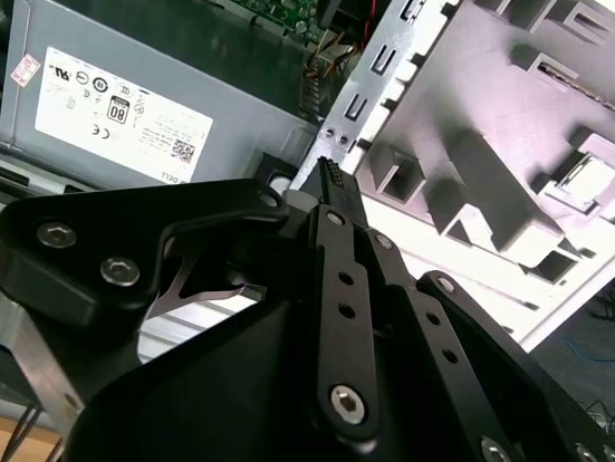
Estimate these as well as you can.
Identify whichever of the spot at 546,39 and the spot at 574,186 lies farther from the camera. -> The spot at 574,186.
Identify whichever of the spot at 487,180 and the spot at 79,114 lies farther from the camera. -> The spot at 487,180.
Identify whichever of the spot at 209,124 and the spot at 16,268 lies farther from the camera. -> The spot at 209,124.
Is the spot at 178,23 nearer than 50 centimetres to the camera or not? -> Yes.
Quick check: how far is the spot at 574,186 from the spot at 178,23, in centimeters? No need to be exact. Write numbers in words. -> Thirty-four centimetres.
